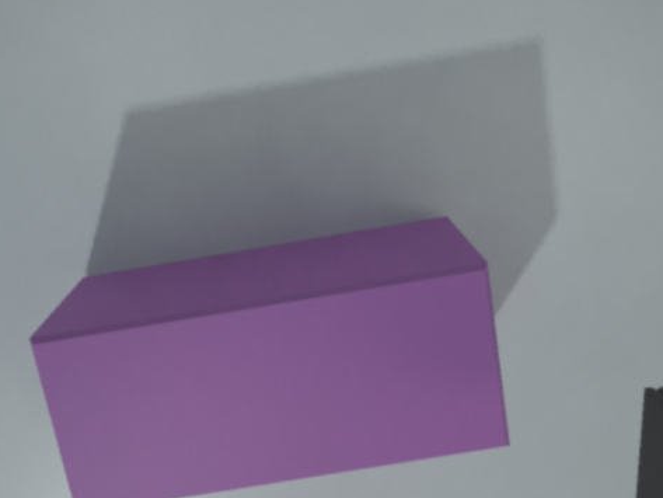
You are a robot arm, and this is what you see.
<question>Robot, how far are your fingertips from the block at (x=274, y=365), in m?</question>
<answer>Distance is 0.039 m.</answer>
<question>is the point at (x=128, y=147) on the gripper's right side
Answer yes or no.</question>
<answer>No.</answer>
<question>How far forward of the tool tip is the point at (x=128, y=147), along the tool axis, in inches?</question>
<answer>The point at (x=128, y=147) is 3.0 in ahead.</answer>
